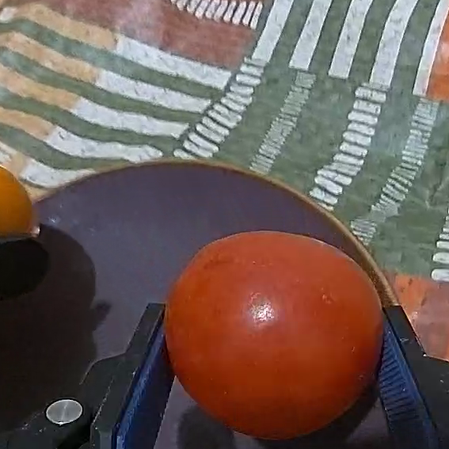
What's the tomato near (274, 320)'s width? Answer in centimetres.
About 4.7 cm
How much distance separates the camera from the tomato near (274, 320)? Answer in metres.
About 0.091 m
